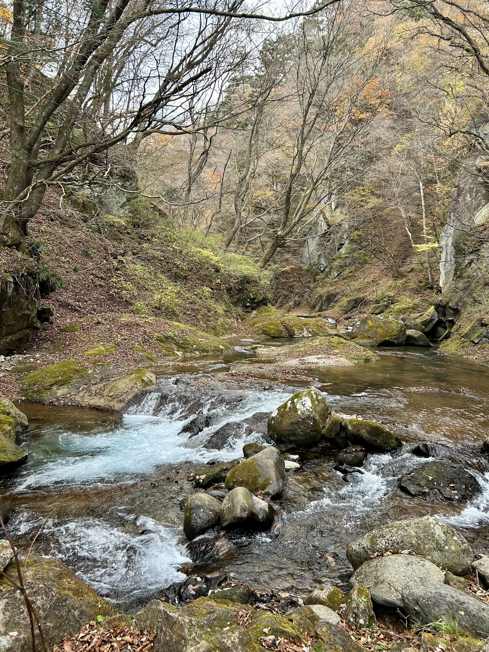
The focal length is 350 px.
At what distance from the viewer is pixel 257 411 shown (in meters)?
7.77

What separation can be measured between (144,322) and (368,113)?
15.1m

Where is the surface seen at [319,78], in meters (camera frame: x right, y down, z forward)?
(2.95, -9.72, 13.73)

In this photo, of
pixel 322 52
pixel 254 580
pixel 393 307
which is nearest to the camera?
pixel 254 580

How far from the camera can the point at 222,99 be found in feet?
47.3

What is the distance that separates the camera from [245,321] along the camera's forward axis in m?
21.4

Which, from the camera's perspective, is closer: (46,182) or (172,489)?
(172,489)

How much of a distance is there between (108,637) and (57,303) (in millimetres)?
11460

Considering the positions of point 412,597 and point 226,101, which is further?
point 226,101

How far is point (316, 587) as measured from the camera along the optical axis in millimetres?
3461

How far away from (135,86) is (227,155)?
2139 centimetres

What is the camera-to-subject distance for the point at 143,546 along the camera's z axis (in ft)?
13.4

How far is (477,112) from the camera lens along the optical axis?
15.7 metres

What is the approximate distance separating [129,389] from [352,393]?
19.1 feet

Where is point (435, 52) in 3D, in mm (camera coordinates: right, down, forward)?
(5579, -8000, 10234)

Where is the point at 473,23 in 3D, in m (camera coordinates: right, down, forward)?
(5.54, -7.32, 8.47)

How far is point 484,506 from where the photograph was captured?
482 cm

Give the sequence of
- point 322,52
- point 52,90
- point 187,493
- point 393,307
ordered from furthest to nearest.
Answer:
point 393,307 → point 322,52 → point 52,90 → point 187,493

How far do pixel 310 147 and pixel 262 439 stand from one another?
13.8m

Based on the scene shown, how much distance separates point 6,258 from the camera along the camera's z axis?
9.55 m

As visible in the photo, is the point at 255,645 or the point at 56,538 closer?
the point at 255,645

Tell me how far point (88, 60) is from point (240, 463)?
8.07 m

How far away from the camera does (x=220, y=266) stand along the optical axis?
20750mm
